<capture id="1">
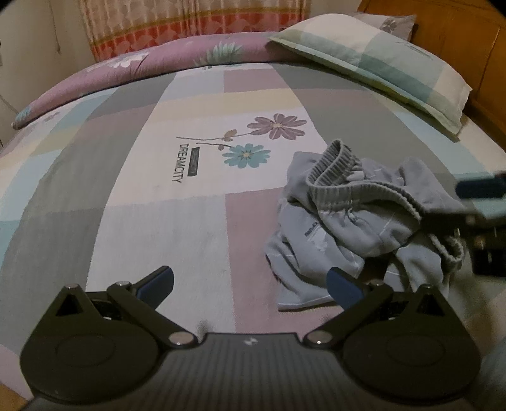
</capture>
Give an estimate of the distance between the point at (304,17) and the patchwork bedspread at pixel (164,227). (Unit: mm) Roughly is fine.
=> Approximately 2526 millimetres
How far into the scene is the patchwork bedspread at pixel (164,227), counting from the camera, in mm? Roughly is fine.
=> Approximately 266 millimetres
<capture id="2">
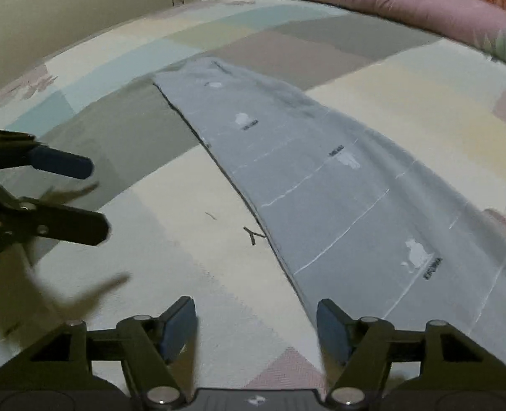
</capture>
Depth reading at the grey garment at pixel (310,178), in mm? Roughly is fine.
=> Approximately 233 millimetres
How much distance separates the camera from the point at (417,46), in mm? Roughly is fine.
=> Approximately 456 millimetres
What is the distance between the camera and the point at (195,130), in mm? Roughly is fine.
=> Approximately 292 millimetres
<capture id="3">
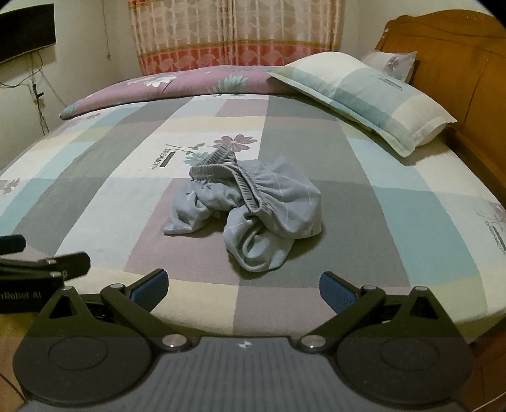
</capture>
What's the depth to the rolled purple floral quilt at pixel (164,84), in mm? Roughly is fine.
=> Approximately 966 millimetres
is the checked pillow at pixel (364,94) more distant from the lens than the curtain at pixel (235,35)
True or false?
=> False
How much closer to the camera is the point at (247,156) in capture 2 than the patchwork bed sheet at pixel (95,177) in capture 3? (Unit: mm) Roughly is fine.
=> 242 millimetres
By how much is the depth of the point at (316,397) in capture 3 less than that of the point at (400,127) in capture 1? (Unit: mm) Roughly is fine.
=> 386 millimetres
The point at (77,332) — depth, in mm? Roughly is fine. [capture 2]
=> Approximately 76 millimetres
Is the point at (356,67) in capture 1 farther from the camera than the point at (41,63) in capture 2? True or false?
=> False
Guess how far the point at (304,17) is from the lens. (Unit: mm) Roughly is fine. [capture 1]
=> Approximately 1706 millimetres
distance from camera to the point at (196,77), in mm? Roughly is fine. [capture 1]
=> Approximately 653 millimetres
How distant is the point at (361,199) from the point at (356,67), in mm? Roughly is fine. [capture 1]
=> Approximately 605 millimetres
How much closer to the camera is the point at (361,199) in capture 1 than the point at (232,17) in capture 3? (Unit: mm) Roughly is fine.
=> 1566 millimetres
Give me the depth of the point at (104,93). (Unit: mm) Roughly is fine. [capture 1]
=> Approximately 676 millimetres
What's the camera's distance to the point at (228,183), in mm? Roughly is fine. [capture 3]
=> Approximately 346 millimetres
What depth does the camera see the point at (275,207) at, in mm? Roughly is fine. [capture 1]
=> Approximately 282 millimetres
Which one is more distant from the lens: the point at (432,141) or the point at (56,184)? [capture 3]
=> The point at (432,141)
